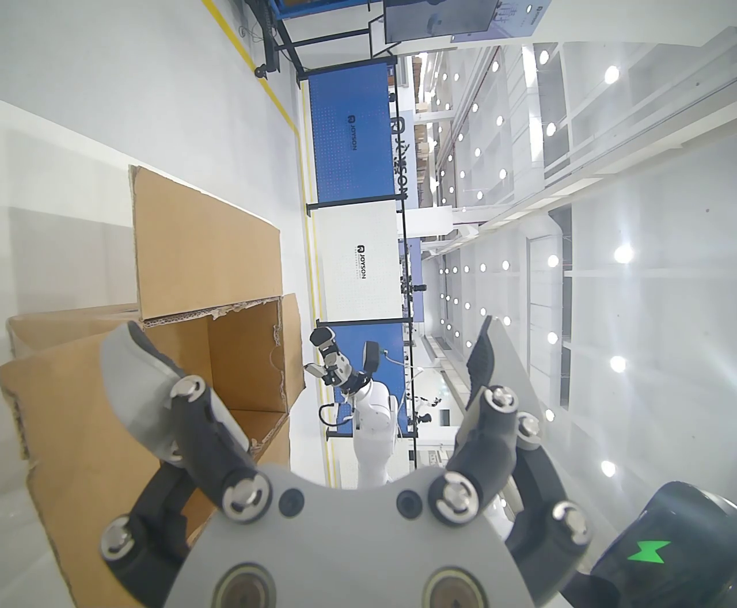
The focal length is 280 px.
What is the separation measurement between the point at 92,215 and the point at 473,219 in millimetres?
5944

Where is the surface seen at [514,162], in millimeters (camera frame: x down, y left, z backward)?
(-2627, -2903, -4791)

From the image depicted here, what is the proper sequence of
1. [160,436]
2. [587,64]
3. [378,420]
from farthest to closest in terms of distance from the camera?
[587,64], [378,420], [160,436]

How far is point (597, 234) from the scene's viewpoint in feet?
12.52

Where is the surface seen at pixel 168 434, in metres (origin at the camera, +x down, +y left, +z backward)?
(0.037, 0.054, -0.078)

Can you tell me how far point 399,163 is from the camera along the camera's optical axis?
2929 mm

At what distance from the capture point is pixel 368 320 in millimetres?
3256

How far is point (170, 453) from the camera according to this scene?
0.08 m

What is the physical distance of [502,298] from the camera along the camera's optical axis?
19.442 ft

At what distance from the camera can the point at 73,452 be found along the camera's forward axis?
0.667ft

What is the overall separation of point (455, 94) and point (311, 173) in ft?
16.39

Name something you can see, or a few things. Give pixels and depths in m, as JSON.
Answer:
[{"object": "box", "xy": [206, 259], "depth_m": 0.269}]

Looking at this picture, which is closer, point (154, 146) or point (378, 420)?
point (378, 420)

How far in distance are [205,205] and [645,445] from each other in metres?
5.33

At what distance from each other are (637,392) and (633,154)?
299.0 centimetres

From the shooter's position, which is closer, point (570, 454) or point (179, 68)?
point (179, 68)

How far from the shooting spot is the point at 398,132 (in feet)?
9.51

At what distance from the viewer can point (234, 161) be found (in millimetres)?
1749
